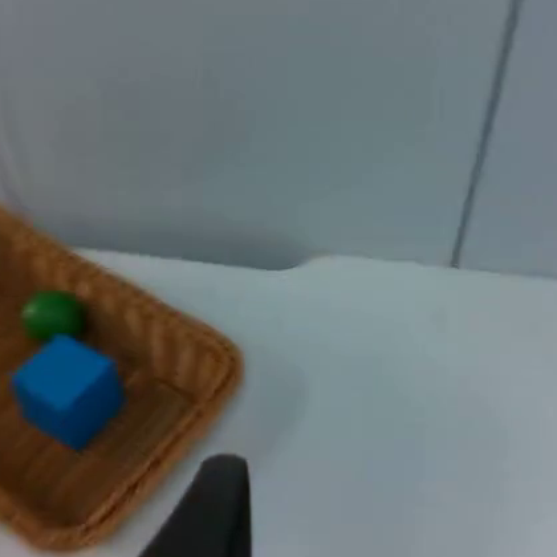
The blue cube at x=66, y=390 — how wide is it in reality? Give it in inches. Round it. 3 inches.
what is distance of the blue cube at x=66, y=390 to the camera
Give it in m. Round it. 0.54 metres.
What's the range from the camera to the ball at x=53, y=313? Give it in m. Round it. 0.61 metres.
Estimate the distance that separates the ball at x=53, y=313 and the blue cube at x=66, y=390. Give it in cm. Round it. 9 centimetres.
